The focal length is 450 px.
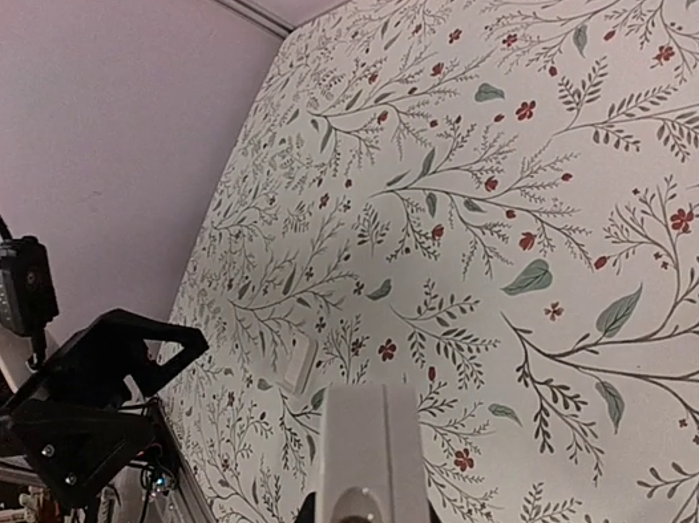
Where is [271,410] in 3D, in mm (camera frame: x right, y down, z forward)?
(-77, 146, 424)

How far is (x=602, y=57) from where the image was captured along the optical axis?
25.0 cm

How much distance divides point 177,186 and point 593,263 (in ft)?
2.45

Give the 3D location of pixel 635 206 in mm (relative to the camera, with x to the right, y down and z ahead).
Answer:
(154, -31, 211)

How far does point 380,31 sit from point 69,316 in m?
0.71

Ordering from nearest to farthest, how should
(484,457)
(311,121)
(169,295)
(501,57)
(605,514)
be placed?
(605,514) < (484,457) < (501,57) < (311,121) < (169,295)

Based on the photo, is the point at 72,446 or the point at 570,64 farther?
the point at 570,64

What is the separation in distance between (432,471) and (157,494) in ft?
1.80

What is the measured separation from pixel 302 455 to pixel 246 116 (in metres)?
0.68

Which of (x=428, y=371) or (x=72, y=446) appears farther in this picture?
(x=428, y=371)

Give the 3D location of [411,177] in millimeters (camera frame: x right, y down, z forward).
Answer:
(51, -70, 369)

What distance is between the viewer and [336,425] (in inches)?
2.46

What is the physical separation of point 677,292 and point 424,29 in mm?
367

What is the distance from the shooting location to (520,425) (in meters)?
0.23

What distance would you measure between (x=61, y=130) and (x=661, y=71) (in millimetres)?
834

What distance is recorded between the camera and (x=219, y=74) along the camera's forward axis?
806 mm

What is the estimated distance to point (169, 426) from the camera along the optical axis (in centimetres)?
63.9

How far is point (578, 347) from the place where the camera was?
215 millimetres

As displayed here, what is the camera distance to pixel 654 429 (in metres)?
0.17

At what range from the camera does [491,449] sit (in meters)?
0.23

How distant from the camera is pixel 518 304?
0.25 m

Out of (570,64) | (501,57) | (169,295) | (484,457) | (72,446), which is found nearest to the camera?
(72,446)

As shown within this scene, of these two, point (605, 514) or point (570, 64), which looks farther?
point (570, 64)
